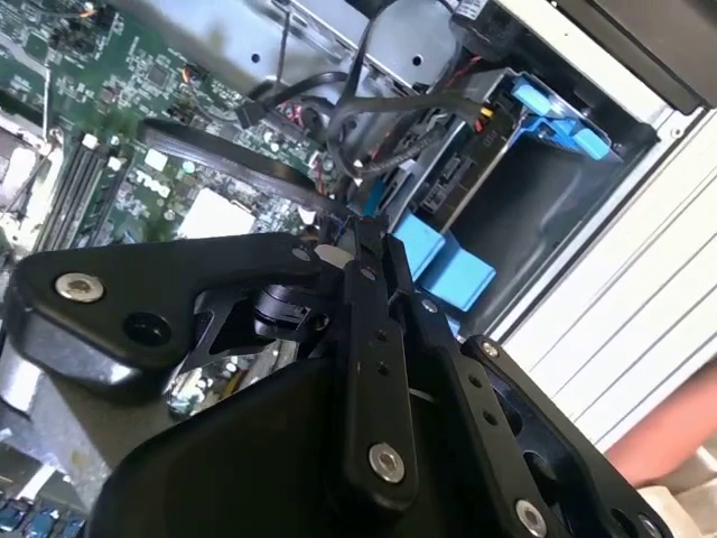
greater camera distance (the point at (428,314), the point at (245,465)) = the point at (428,314)
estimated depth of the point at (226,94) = 31 centimeters
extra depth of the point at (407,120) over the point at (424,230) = 4 centimeters
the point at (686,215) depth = 36 centimeters
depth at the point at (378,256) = 13 centimeters
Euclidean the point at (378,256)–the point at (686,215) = 35 centimeters
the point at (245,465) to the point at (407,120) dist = 22 centimeters
